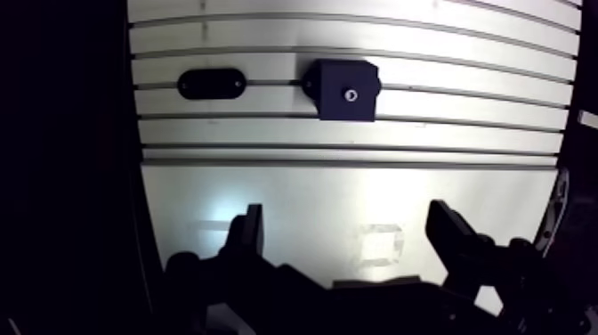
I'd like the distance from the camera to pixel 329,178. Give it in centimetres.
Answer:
Pixel 329,178 sits about 54.7 centimetres away.
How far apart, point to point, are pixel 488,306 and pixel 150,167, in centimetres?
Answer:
Looks like 80.3 centimetres.
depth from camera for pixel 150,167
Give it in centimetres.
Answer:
That's 53.9 centimetres.
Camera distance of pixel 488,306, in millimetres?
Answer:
It's roughly 677 millimetres from the lens.
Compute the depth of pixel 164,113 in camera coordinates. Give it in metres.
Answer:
That's 0.518 metres.
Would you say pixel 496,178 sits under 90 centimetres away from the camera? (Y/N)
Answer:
Y
